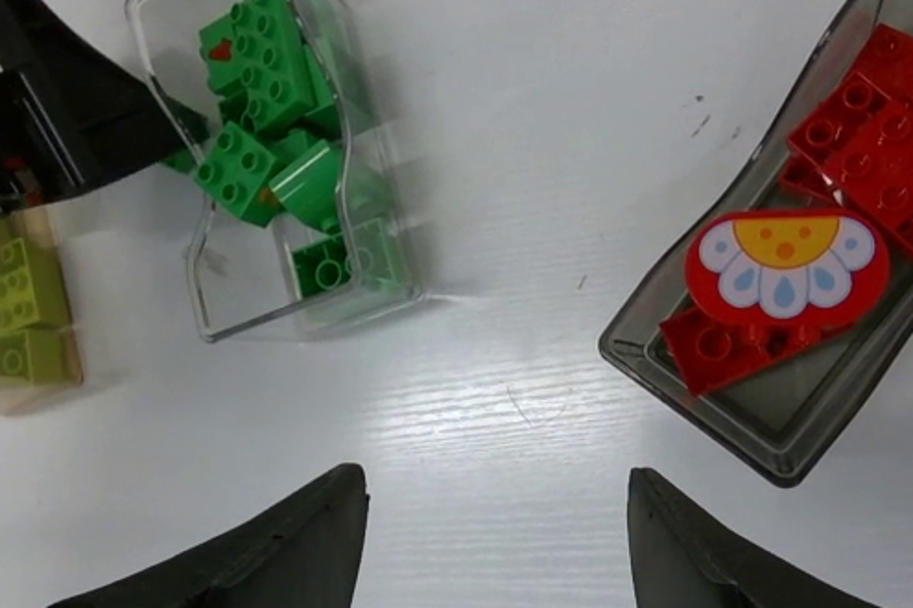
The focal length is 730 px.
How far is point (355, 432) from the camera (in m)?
0.352
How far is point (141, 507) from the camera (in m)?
0.395
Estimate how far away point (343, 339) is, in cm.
35.4
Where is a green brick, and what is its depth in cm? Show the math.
Location: (237, 174)
Edges: (212, 150), (279, 205)
Size in the image = sqrt((279 - 212)^2 + (205 - 150)^2) = 87 px
Real size ≈ 3.7 cm
Distance from the camera = focal length * real size / size in the image = 730 * 3.7 / 87 = 31.0 cm
